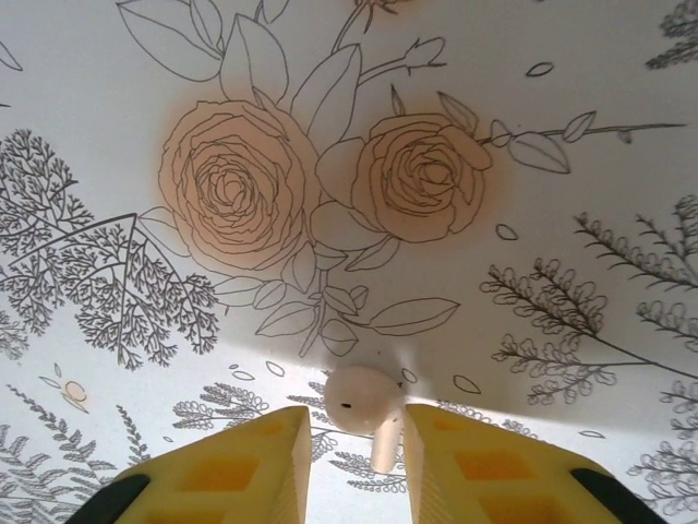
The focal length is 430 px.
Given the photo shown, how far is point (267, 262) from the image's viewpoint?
101mm

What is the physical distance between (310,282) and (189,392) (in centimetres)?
5.3

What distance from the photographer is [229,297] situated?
10.7 cm

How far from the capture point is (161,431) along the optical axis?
129mm

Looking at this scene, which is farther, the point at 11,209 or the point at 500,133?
the point at 11,209

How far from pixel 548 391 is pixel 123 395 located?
0.12m

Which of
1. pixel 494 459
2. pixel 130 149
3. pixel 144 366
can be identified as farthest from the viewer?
pixel 144 366

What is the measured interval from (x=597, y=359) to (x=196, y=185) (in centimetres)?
9.6

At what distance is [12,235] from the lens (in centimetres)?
11.8

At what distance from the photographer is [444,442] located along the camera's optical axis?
7.2 cm

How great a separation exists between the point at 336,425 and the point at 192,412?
46 mm

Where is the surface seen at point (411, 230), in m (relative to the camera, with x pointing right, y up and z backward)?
(0.012, 0.006, -0.090)

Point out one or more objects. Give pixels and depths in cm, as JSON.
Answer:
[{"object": "earbud", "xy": [366, 406], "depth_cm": 9.9}]

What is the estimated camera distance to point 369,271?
3.74 inches

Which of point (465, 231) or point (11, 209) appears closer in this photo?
point (465, 231)

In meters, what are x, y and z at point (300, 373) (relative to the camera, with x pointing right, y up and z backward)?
(-0.013, -0.029, -0.109)

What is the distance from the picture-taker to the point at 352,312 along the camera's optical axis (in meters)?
0.10

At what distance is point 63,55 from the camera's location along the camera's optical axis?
0.10 m
